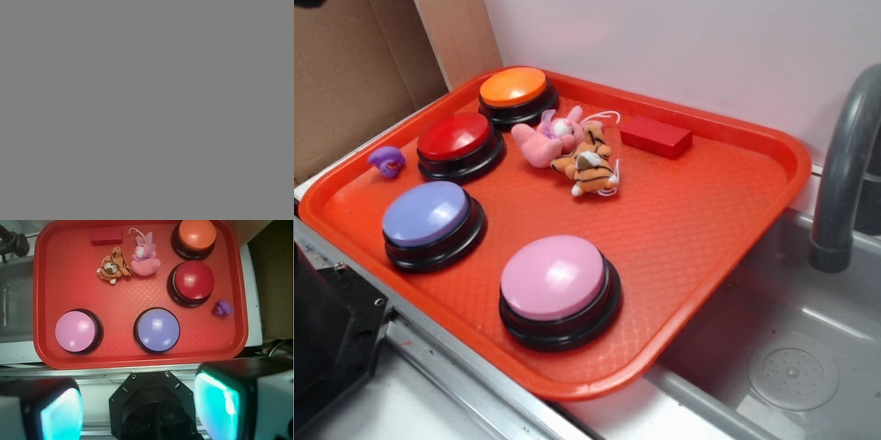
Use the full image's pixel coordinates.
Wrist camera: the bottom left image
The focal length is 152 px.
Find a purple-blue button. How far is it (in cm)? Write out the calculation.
Pixel: (157, 329)
Edge pixels: (157, 307), (157, 352)
Span in pixels = 352 - 307 = 45 px
Actual span: about 7.8 cm
Distance = focal length * actual span / span in pixels = 152 * 7.8 / 45 = 26.3 cm
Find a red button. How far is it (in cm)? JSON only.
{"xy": [192, 279], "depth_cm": 26.0}
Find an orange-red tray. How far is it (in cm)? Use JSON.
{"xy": [124, 294], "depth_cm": 29.4}
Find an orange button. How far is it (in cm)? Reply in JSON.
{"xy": [196, 234], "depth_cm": 26.8}
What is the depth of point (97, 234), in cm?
28.9
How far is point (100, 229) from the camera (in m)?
0.291
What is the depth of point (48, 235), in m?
0.287
